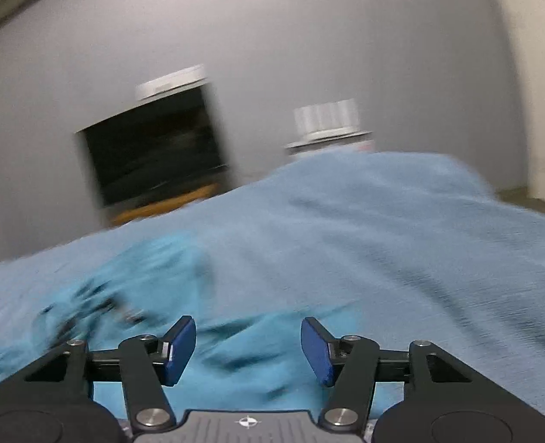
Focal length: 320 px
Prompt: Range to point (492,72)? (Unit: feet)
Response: 5.4 ft

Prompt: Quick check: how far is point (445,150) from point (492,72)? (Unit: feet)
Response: 2.4 ft

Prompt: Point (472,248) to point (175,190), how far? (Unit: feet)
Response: 5.0 ft

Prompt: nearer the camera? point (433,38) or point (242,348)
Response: point (242,348)

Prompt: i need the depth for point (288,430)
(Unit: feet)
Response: 0.2 ft

